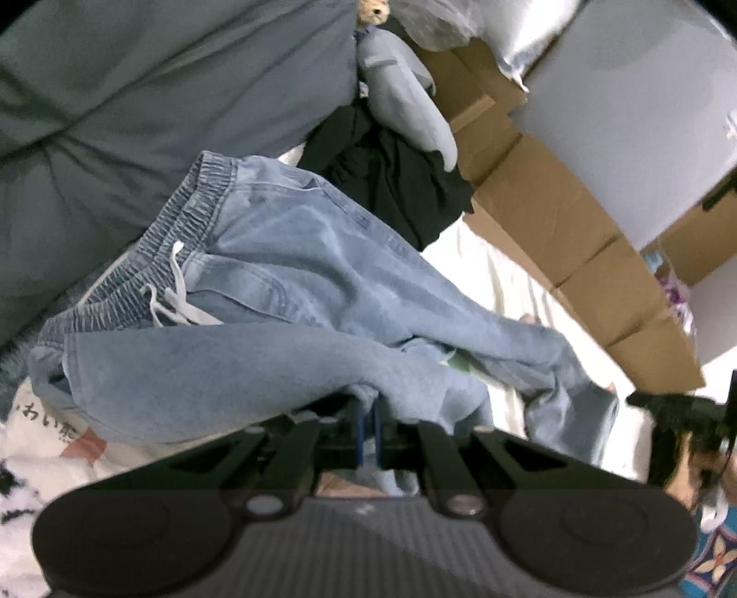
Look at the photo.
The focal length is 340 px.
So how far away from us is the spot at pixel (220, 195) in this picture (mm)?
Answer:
325 mm.
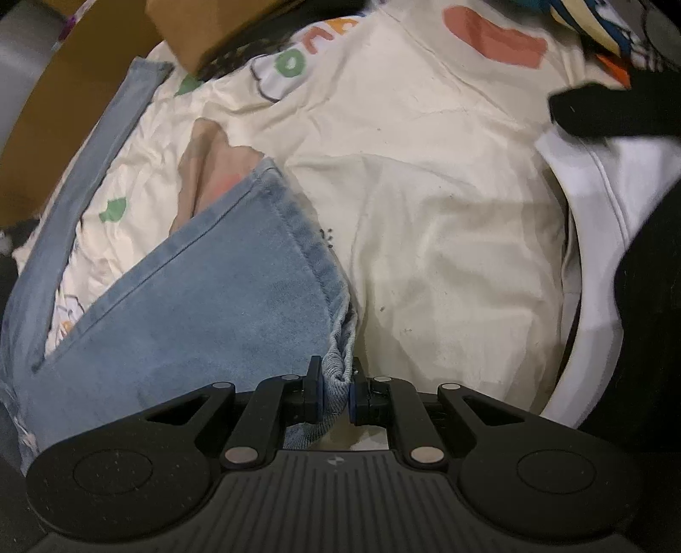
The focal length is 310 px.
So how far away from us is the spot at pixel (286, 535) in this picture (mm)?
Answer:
35 mm.
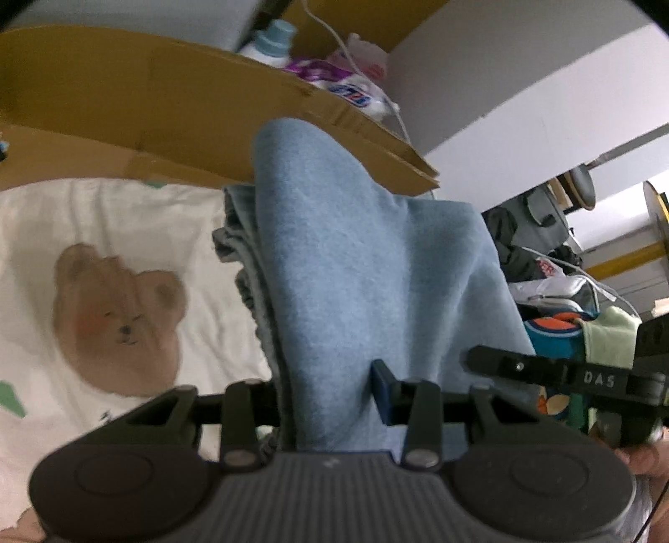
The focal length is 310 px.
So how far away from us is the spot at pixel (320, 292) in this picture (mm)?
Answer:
122 mm.
